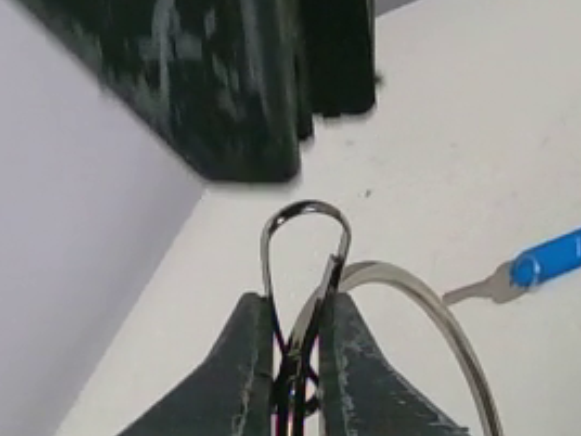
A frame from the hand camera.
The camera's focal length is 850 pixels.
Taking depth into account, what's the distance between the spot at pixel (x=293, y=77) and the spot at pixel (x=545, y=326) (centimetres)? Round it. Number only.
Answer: 32
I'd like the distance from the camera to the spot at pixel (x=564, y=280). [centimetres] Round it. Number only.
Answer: 39
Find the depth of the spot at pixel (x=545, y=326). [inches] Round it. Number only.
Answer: 15
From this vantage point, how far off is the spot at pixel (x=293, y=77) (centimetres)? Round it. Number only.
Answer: 9
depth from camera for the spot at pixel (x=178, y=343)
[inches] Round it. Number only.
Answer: 25
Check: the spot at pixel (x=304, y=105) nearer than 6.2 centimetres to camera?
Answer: Nope
